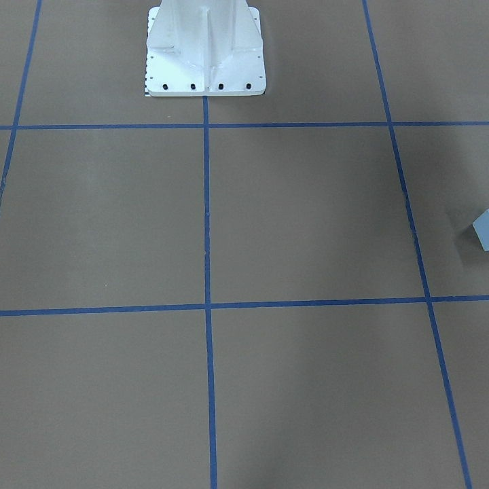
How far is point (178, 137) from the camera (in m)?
0.979
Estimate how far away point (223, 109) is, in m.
1.020
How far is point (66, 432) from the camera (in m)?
0.740
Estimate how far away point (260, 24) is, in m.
1.117
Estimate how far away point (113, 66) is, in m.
1.059
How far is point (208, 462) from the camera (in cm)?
72.6
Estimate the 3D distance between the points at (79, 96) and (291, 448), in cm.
81.9
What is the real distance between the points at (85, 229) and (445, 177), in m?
0.733
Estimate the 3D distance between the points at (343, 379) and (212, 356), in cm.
22.6
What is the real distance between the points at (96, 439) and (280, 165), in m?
0.609
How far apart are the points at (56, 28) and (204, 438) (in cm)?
95.2
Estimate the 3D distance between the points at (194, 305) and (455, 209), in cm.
55.3
